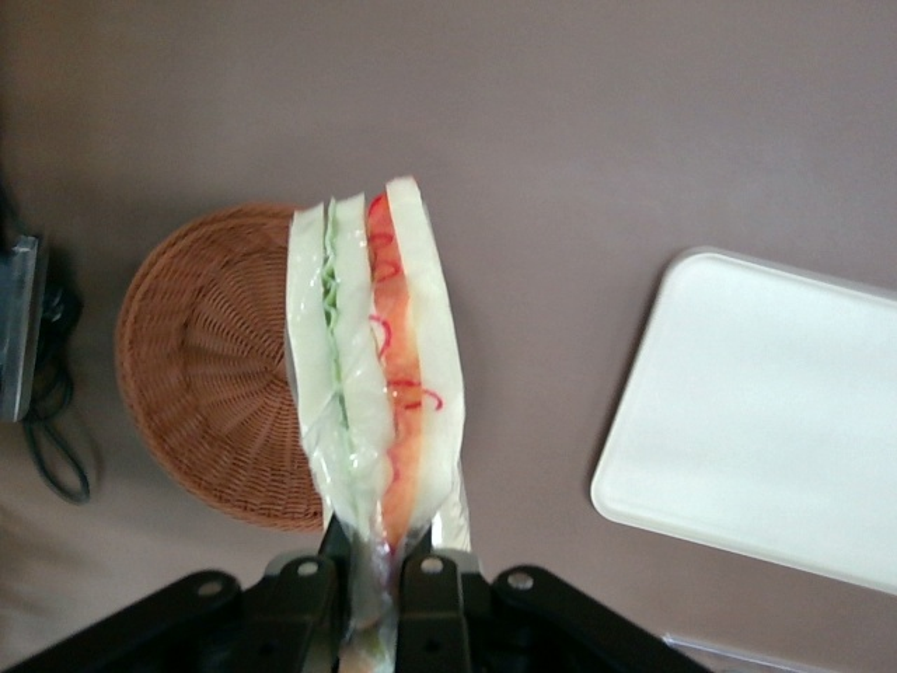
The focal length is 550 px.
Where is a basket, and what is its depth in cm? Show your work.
Position in the image: (203, 384)
Edge pixels: (199, 219), (226, 512)
Span in pixels = sqrt((226 - 199)^2 + (512 - 219)^2) = 294 px
Real span: about 26.4 cm
Depth = focal length * real span / span in pixels = 550 * 26.4 / 294 = 49.4 cm
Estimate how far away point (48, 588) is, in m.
0.611
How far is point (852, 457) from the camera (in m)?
0.496
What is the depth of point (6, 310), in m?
0.433
